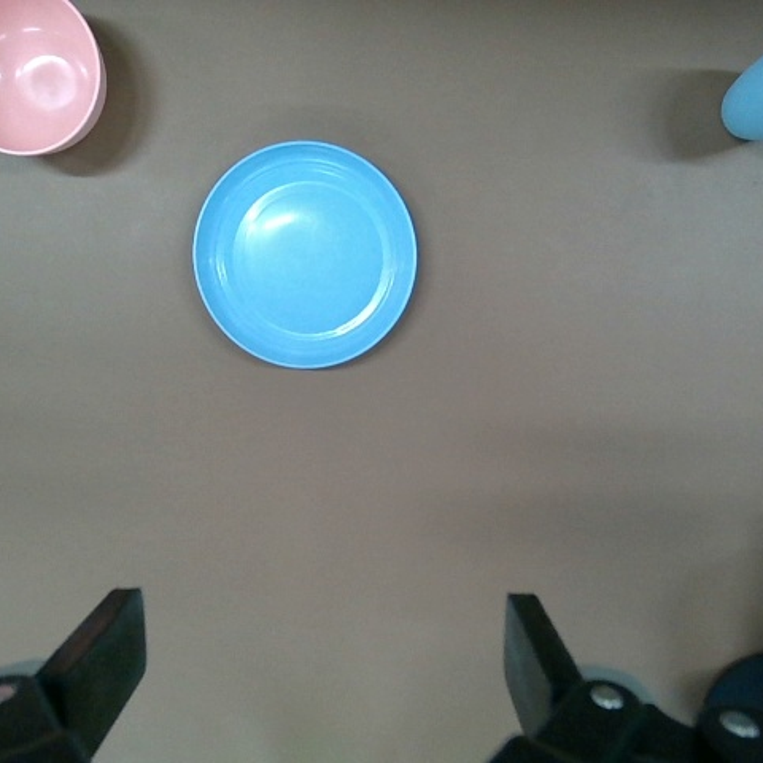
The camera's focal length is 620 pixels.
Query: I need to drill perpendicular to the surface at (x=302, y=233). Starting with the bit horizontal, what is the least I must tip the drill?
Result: 90°
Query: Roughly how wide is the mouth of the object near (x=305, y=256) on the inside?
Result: 0.186 m
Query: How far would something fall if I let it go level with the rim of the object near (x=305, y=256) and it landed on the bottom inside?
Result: 0.013 m
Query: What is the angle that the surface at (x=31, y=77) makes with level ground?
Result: 9°
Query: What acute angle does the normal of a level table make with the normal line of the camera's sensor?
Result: 9°
